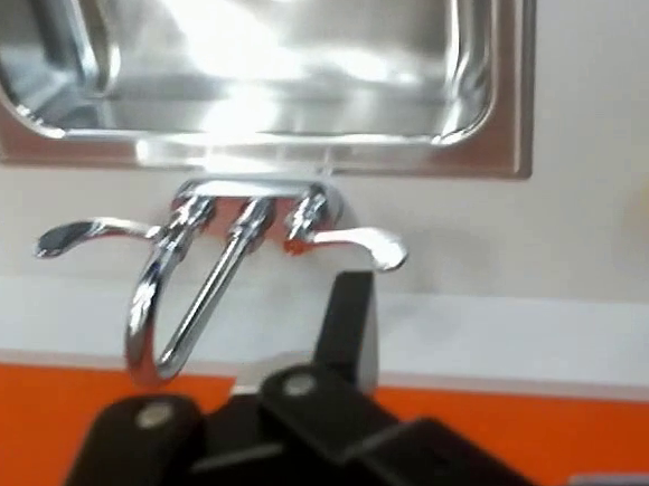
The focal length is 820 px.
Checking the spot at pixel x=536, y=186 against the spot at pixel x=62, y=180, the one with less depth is the spot at pixel x=536, y=186.
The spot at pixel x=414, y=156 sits 67 cm from the camera.
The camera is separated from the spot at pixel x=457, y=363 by 70 cm.
